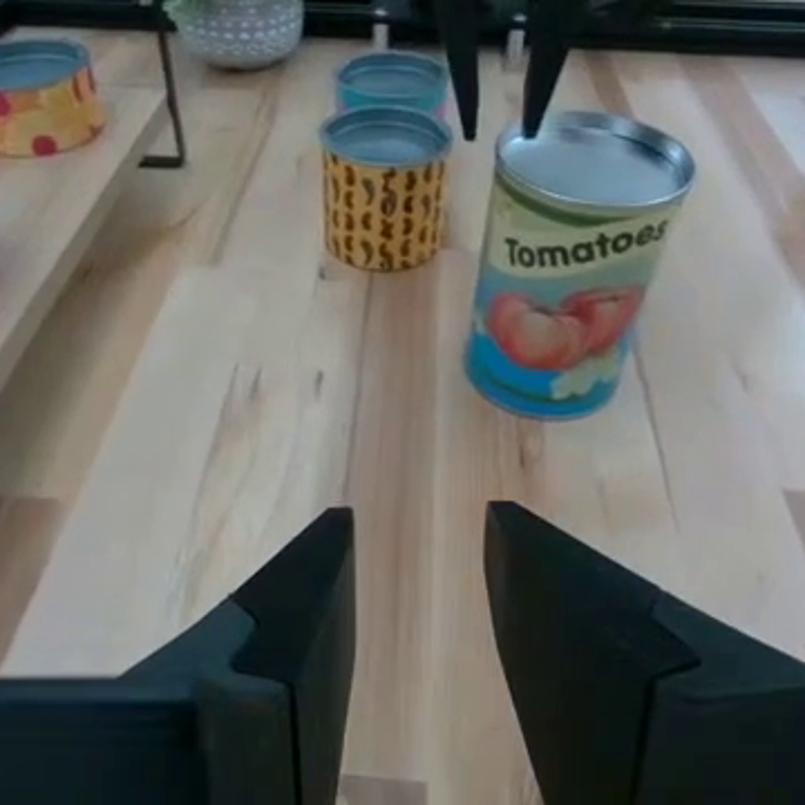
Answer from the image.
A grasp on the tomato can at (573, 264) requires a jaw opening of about 0.06 meters.
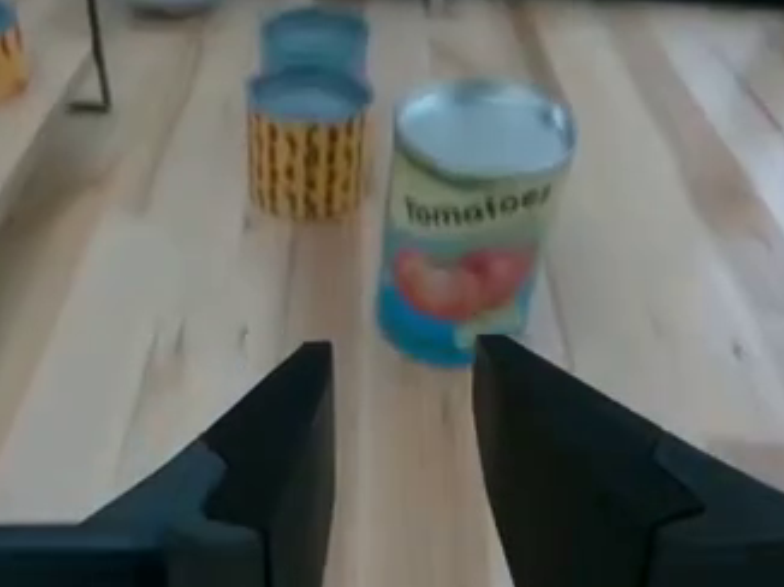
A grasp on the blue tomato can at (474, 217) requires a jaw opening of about 0.06 meters.
